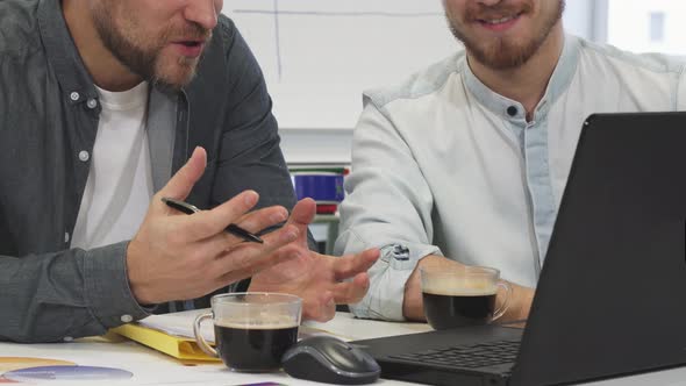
the shirt cuff at pixel (391, 281) observed depth:
2.26 metres
depth reading for the spot at (443, 228):
2.56 metres
the glass coffee cup at pixel (251, 329) depth value:
1.73 metres
camera range to the yellow folder:
1.87 metres
camera distance difference the spot at (401, 244) vs the black pen at pixel (229, 228):
0.49 metres
